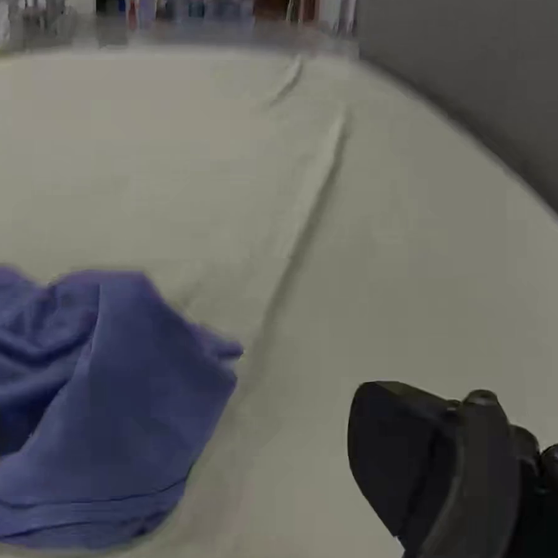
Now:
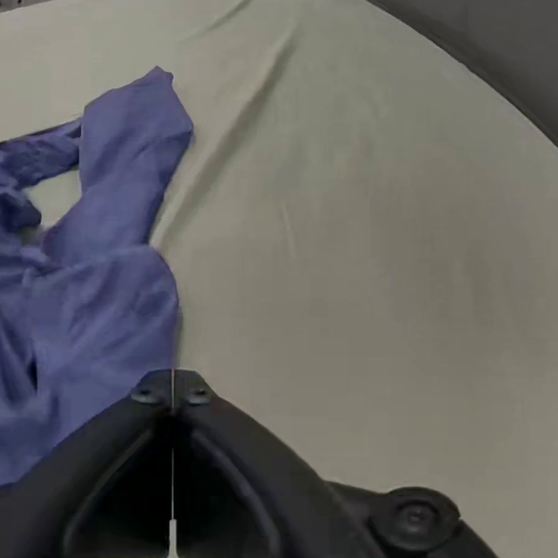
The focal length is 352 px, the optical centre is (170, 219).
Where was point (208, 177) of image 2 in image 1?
[295, 257]
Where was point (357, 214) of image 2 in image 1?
[419, 299]
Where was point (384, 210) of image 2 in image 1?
[439, 295]
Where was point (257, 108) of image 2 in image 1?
[327, 194]
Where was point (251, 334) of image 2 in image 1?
[348, 399]
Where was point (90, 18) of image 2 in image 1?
[146, 76]
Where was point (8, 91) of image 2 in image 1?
[77, 139]
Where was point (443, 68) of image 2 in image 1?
[473, 162]
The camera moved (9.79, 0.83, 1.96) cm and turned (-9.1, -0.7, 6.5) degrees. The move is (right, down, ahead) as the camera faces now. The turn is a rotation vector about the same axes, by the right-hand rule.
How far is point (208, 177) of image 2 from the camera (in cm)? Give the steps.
In image 1: (295, 257)
Lens distortion: too large to triangulate
Depth by eye ≈ 32.5 cm
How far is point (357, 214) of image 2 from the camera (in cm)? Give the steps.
In image 1: (419, 299)
Lens distortion: too large to triangulate
Depth by eye ≈ 27.8 cm
